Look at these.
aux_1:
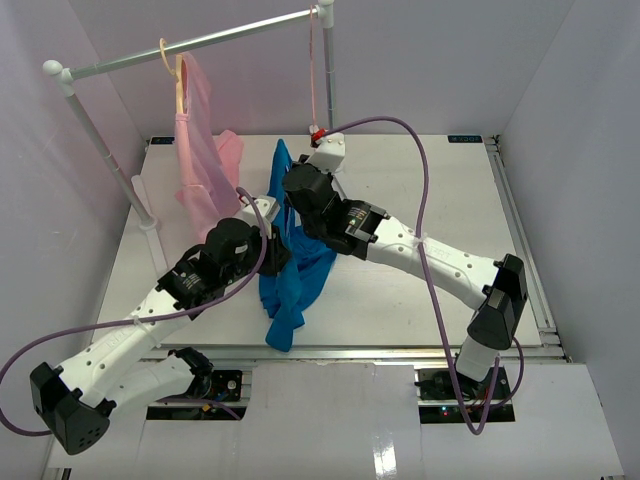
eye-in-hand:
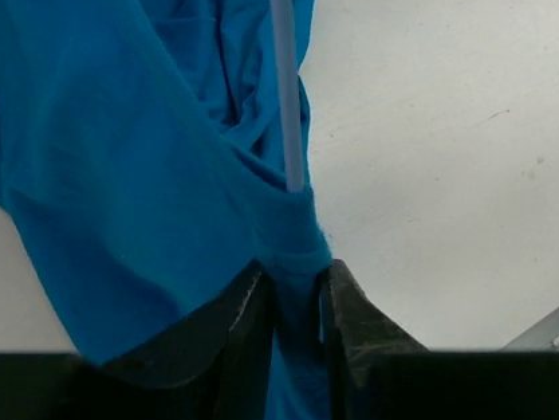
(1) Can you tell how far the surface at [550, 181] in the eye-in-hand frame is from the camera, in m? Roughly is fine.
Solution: About 0.41 metres
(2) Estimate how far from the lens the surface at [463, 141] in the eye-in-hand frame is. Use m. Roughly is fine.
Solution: About 0.40 metres
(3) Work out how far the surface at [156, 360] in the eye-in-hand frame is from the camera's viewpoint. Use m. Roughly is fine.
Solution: About 0.08 metres
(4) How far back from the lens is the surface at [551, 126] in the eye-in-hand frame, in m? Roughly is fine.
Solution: About 0.42 metres
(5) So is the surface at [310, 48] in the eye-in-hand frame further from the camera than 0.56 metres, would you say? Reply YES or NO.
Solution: NO
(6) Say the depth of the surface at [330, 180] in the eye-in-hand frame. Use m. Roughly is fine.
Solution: About 0.37 metres
